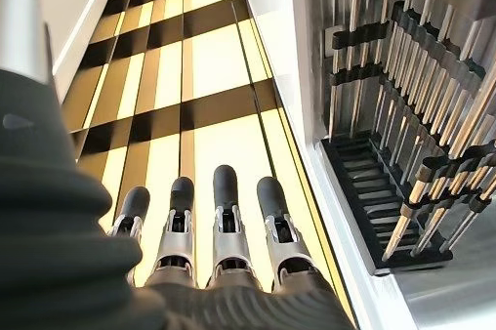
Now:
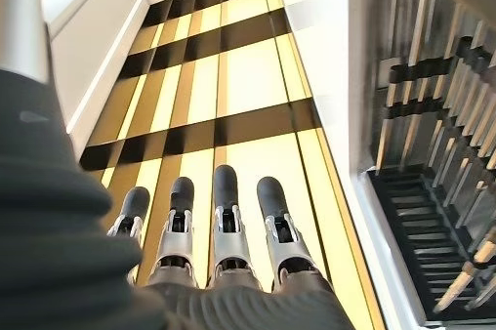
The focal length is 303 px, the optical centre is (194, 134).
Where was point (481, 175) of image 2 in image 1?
[417, 130]
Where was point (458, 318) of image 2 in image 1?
[404, 264]
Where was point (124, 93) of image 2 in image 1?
[87, 82]
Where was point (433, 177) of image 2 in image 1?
[379, 140]
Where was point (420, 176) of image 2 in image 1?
[368, 140]
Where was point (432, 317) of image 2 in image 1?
[380, 265]
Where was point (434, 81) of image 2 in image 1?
[373, 46]
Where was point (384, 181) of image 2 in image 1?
[336, 147]
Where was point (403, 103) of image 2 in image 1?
[347, 69]
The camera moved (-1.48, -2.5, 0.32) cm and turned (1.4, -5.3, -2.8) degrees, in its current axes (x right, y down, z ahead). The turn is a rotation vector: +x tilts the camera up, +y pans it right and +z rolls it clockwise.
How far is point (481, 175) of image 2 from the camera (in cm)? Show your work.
Same point in image 1: (417, 130)
Lens distortion: too large to triangulate
Depth: about 32.7 cm
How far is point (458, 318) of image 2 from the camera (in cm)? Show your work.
Same point in image 1: (404, 264)
Lens distortion: too large to triangulate
Depth: about 34.8 cm
